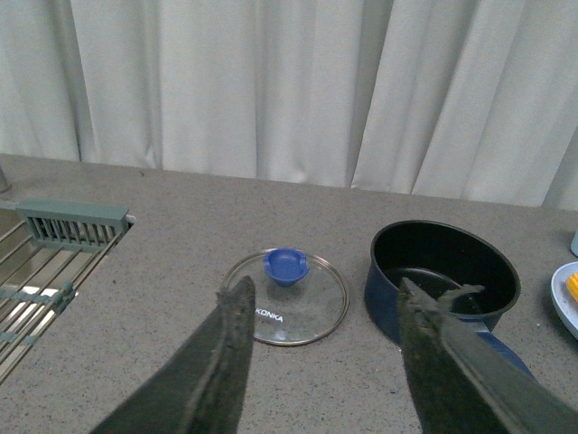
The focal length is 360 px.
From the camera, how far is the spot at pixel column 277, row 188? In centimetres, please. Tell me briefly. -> Estimated at 72.4 cm.
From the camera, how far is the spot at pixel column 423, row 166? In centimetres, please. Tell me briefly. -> Estimated at 70.0 cm.
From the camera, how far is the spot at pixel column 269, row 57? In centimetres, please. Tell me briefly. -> Estimated at 62.9 cm.
